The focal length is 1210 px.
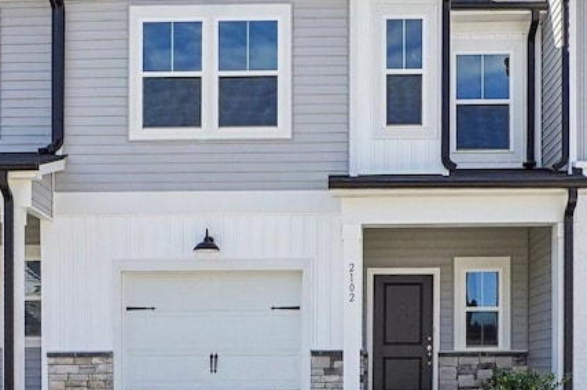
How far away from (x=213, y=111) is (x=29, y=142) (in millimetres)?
2361

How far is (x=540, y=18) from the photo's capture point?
629 inches

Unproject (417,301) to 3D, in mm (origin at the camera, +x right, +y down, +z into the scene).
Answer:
(1661, 1430, 16196)

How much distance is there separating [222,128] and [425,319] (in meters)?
3.87

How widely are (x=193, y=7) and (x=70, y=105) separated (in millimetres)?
1943

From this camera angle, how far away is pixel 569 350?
1420cm

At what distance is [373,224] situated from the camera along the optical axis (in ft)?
47.4

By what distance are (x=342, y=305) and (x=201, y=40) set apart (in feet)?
12.2

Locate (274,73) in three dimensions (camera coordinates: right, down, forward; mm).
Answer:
(-238, -1507, 14916)

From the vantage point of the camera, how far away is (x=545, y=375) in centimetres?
1432

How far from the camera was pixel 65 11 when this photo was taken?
15.0 m

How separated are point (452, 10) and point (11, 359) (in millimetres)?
7183

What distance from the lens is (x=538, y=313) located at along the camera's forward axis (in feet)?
51.0

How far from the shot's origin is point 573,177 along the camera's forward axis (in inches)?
553

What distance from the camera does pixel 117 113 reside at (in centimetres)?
1495

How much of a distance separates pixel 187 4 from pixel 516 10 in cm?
438

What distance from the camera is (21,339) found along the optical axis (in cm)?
1396

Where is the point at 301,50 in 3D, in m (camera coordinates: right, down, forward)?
(0.10, -1.79, 14.89)
